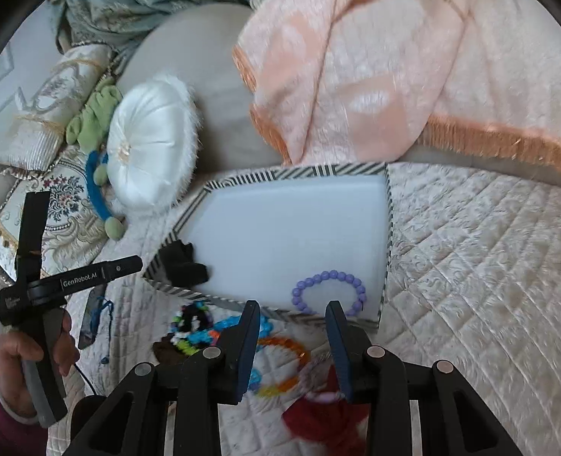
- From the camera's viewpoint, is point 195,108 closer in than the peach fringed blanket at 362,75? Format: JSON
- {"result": false}
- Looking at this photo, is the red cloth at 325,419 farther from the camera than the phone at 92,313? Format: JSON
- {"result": false}
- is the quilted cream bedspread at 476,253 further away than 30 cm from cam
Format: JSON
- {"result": false}
